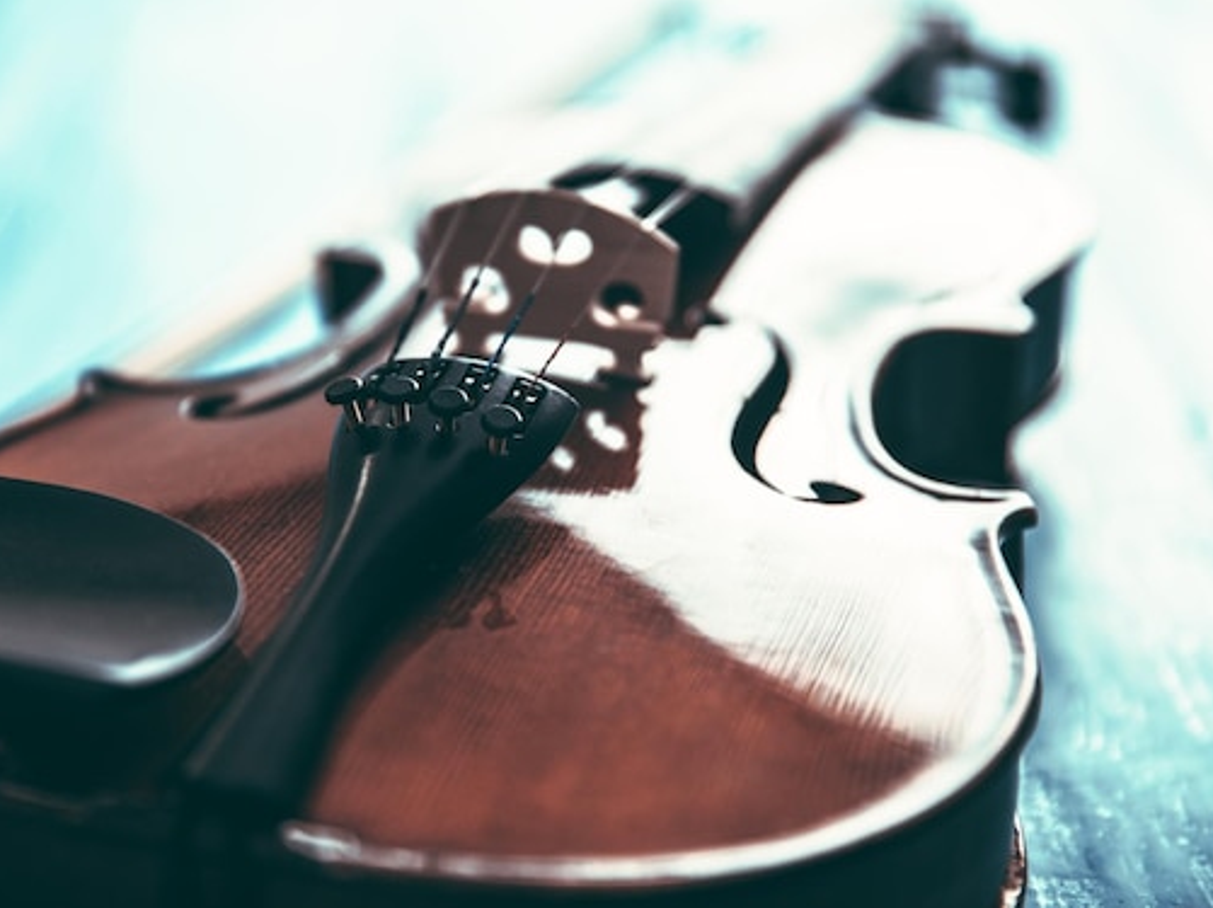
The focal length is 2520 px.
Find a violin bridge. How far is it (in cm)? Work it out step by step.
Pixel: (570, 267)
Edge pixels: (422, 250), (674, 291)
Size in pixels = sqrt((674 - 422)**2 + (291 - 250)**2) = 255 px
Actual size ~ 4.0 cm
Distance from the camera = focal length * actual size / size in pixels = 2520 * 4.0 / 255 = 39.5 cm
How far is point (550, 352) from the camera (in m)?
0.393
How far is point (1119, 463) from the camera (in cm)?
47.0
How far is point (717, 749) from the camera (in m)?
0.296
